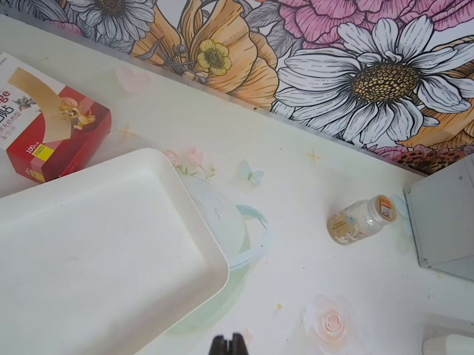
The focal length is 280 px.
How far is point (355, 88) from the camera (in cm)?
49.0
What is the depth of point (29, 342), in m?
0.261
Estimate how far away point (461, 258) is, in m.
0.452
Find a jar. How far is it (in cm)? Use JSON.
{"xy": [366, 216], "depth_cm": 40.0}
